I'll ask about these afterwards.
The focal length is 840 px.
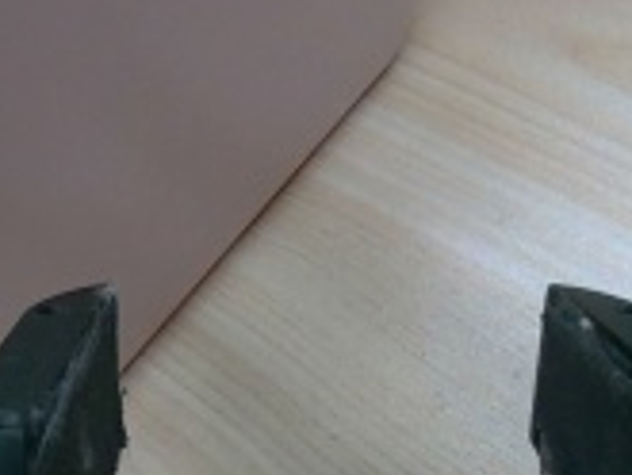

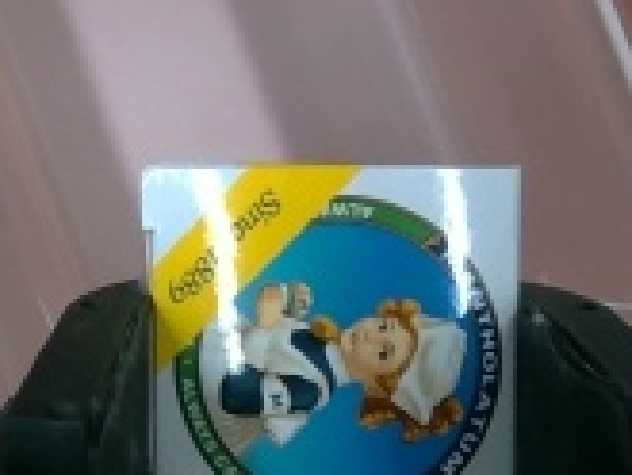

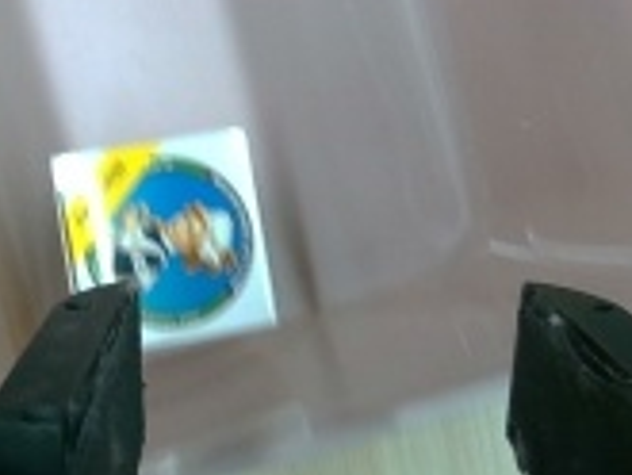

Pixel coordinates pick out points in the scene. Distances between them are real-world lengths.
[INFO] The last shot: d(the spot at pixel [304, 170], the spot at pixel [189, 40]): 5 cm
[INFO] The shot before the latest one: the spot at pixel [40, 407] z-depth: 7 cm
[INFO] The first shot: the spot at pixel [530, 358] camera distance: 14 cm
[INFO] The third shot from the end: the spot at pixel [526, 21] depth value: 18 cm
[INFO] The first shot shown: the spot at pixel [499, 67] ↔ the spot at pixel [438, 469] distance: 9 cm
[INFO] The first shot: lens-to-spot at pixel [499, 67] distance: 18 cm
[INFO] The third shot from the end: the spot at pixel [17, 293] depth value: 10 cm
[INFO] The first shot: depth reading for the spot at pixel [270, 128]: 15 cm
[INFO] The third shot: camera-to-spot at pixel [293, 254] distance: 25 cm
